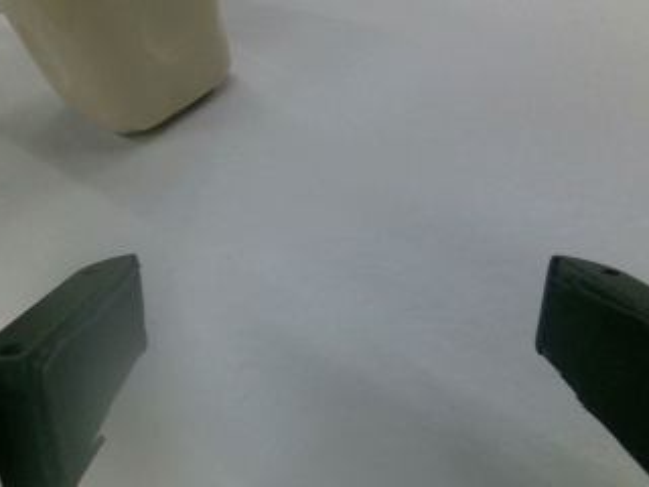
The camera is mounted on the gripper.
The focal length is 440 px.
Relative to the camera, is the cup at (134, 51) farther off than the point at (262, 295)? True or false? true
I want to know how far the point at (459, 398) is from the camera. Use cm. approx. 12.8 cm
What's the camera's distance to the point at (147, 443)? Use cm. approx. 12.5 cm
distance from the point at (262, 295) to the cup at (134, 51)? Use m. approx. 0.120 m
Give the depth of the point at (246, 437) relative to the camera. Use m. approx. 0.125 m
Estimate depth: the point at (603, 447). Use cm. approx. 11.9 cm
